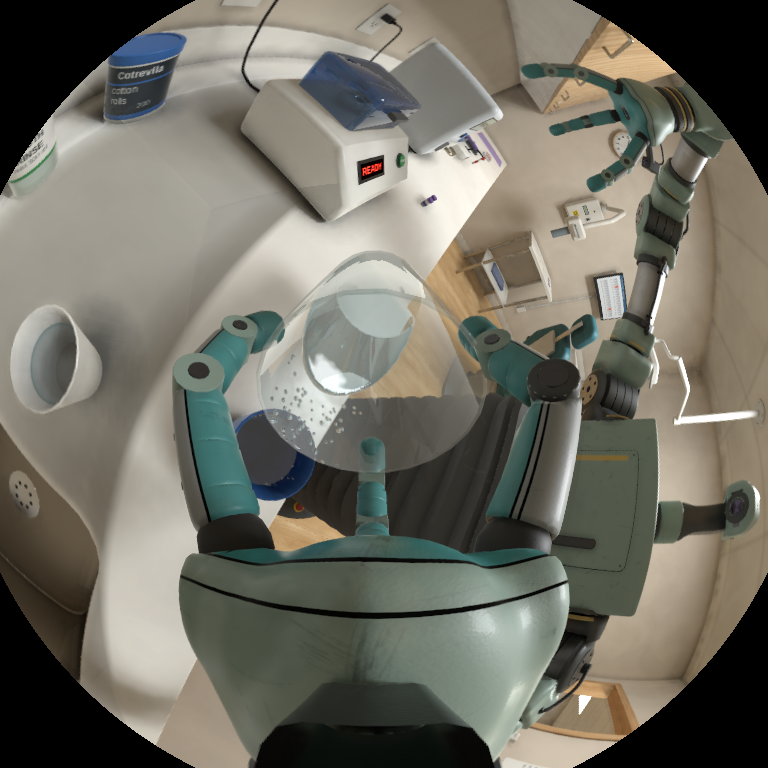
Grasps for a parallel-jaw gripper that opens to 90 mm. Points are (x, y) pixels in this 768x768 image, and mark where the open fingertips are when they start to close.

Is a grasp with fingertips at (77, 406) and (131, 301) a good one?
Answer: No

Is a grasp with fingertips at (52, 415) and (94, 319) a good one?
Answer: Yes

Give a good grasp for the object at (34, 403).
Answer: [[63, 424], [87, 313]]

